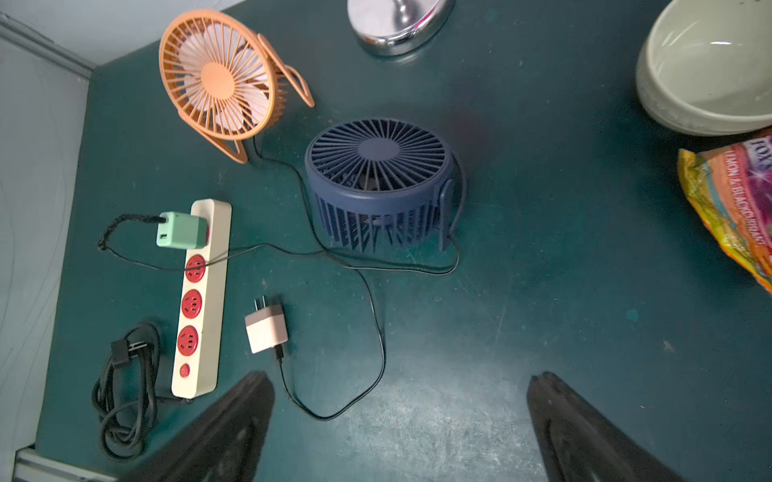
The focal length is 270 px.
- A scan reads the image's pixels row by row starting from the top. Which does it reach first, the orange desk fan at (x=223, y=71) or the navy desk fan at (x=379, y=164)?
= the orange desk fan
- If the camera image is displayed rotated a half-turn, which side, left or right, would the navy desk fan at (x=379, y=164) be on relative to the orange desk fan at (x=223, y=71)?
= left
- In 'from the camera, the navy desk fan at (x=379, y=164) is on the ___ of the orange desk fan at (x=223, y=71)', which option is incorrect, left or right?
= left
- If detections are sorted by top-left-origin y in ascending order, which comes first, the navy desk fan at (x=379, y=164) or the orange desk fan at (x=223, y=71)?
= the orange desk fan
